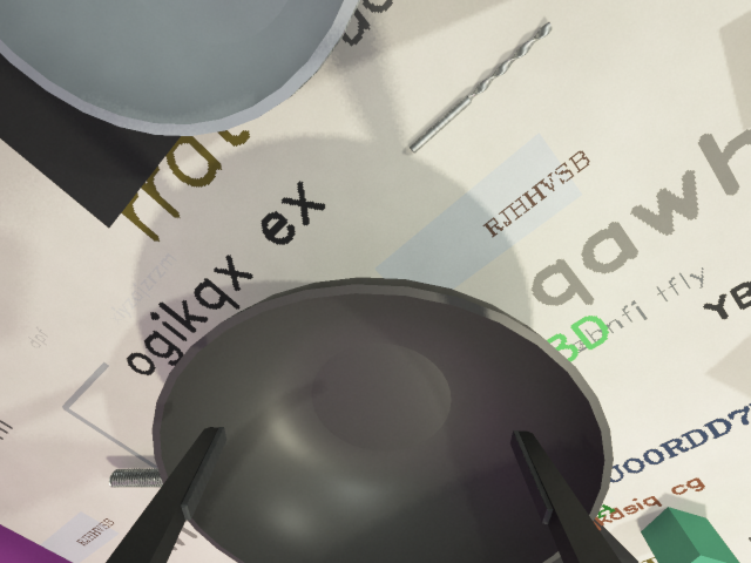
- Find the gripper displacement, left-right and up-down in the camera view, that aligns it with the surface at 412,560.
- 2.1 centimetres to the right, 12.6 centimetres down.
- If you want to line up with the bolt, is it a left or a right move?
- Left.
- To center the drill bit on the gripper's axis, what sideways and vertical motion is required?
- 3.8 centimetres to the right, 9.2 centimetres up.
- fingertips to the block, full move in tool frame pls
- 16.9 centimetres to the right, 12.4 centimetres down, 4.3 centimetres forward.
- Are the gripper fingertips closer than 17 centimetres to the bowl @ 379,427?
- Yes.
